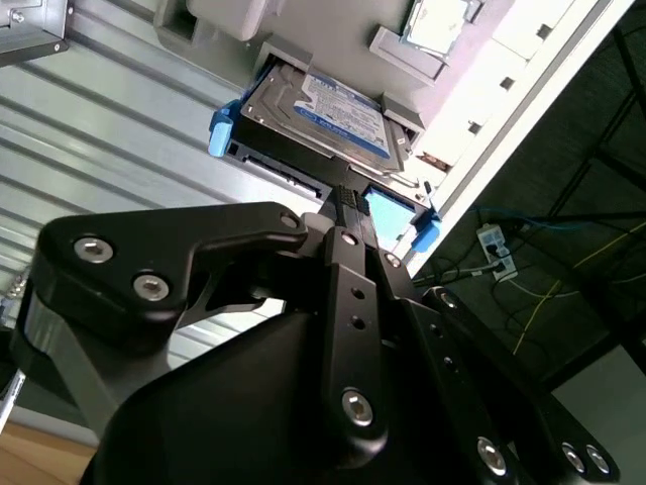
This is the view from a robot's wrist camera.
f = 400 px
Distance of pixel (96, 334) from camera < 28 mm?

No

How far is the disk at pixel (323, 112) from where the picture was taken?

222 mm

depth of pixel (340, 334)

79 mm

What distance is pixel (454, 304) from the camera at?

118 mm

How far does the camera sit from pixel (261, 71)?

268 mm

